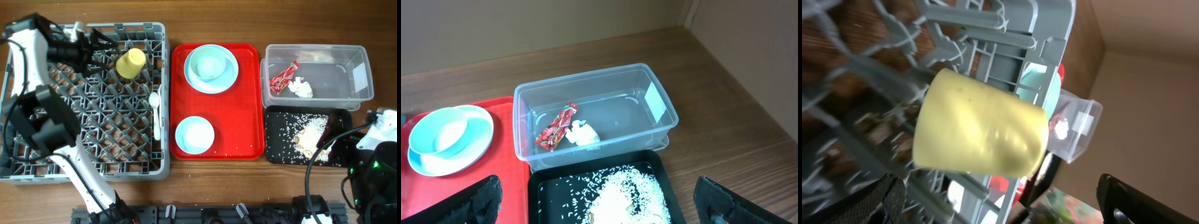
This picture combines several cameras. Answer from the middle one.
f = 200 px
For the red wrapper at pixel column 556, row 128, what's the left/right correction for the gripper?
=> Close to 9.9cm left.
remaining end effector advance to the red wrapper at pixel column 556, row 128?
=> 34.1cm.
